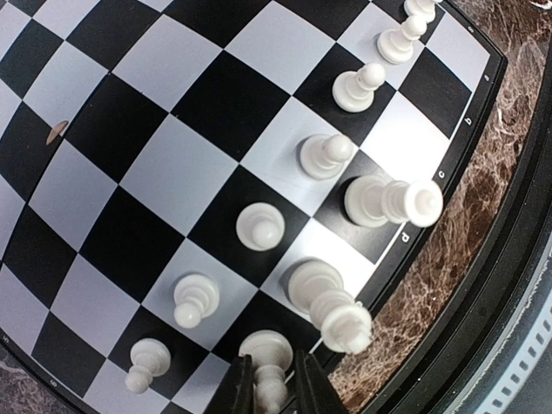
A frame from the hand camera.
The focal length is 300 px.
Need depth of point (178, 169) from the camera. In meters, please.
0.099 m
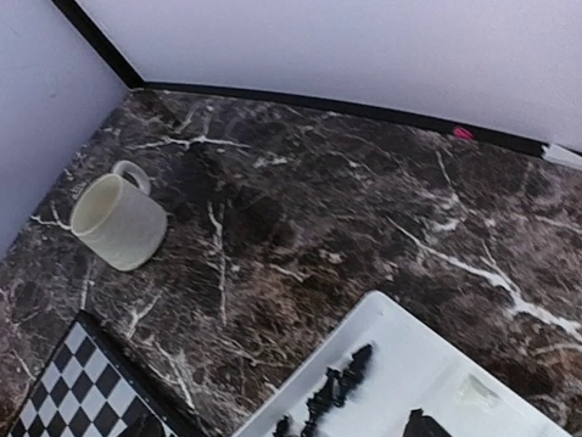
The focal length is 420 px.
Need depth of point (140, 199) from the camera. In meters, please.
0.478 m
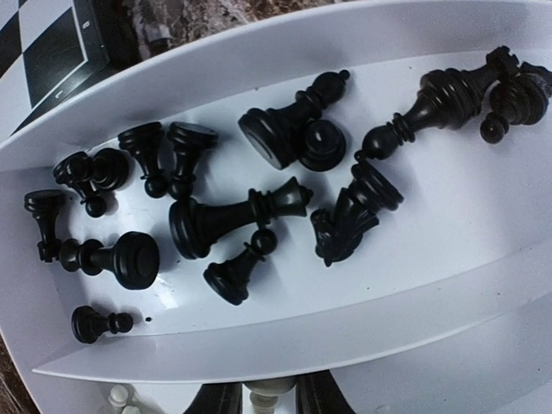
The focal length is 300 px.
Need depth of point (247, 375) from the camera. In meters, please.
0.069 m
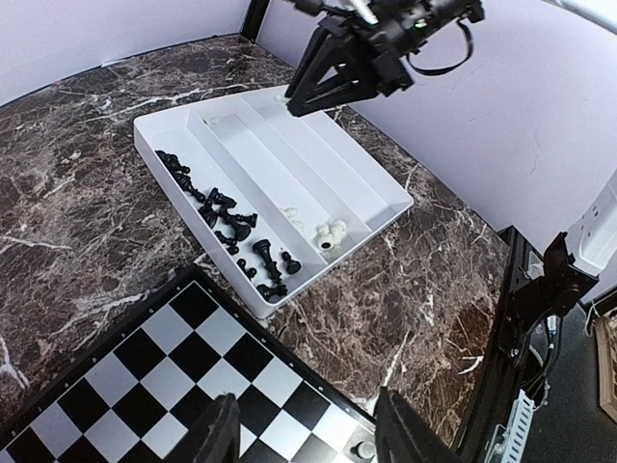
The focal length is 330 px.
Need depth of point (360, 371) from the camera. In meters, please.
0.302 m
